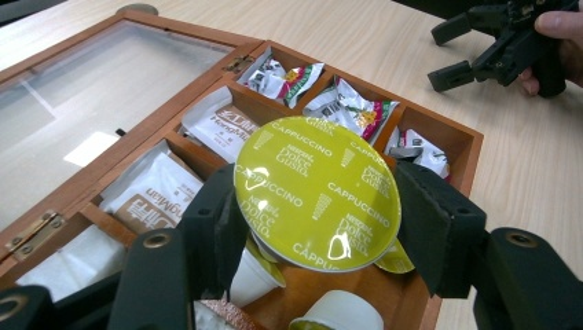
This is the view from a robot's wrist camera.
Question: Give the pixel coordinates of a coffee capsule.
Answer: (316, 191)

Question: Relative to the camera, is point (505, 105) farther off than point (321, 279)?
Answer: yep

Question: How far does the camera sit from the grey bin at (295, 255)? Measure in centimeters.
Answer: not in the image

